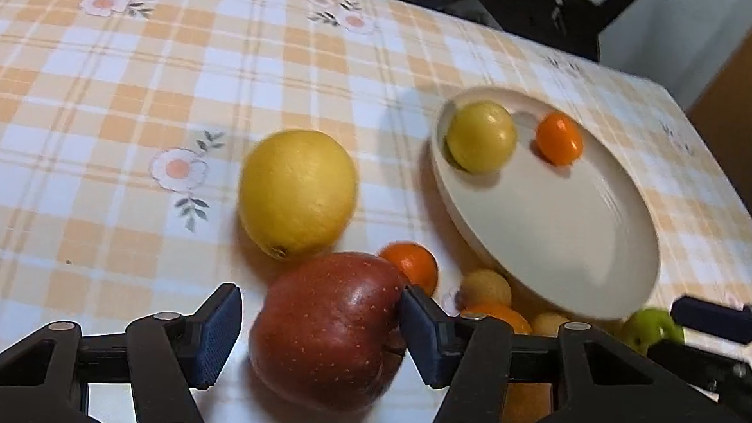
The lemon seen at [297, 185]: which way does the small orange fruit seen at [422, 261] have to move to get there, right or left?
Left
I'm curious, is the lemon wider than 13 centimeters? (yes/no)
No
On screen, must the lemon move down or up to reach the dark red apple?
Down
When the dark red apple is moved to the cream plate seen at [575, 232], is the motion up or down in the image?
Up
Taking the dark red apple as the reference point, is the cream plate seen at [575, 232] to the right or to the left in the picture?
Right
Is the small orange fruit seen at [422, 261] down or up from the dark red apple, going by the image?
Up
